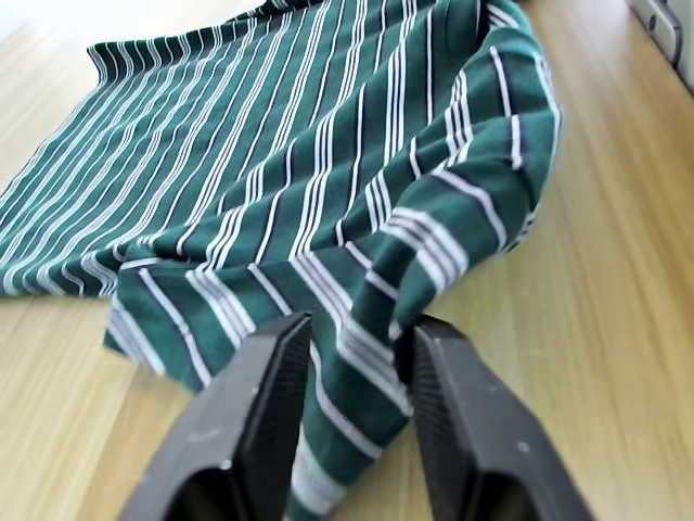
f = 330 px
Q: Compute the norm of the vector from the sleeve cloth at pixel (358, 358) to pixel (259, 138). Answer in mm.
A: About 168 millimetres.
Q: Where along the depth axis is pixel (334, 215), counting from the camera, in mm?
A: About 148 millimetres.
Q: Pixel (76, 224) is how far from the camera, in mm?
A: About 224 millimetres.
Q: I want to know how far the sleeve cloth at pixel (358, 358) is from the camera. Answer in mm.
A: About 93 millimetres.
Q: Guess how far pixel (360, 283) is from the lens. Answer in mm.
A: About 111 millimetres.
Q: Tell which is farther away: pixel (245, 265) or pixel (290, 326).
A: Pixel (245, 265).
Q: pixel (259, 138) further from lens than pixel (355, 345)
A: Yes.
